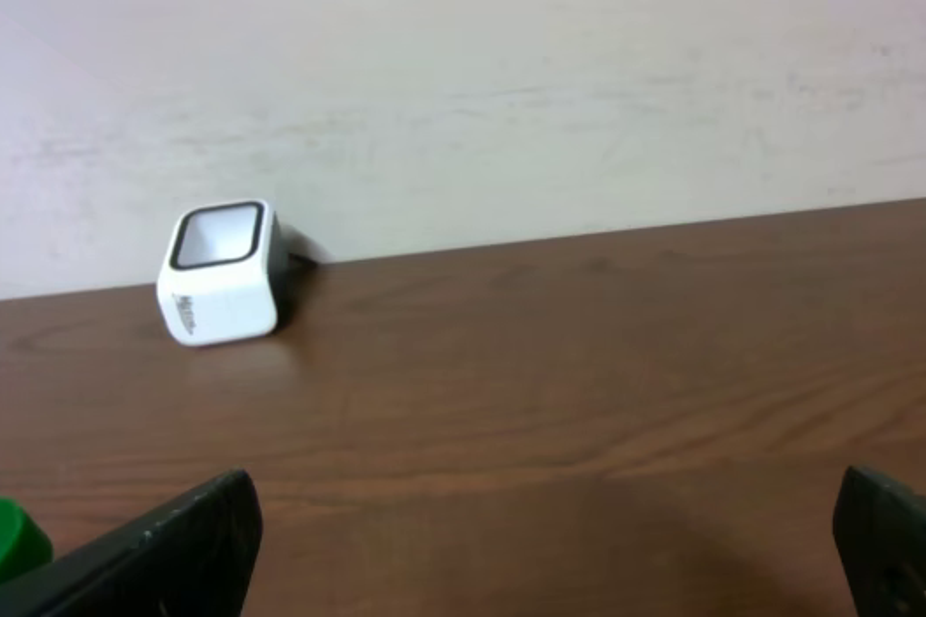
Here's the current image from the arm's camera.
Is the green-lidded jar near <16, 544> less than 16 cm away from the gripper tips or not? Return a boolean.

false

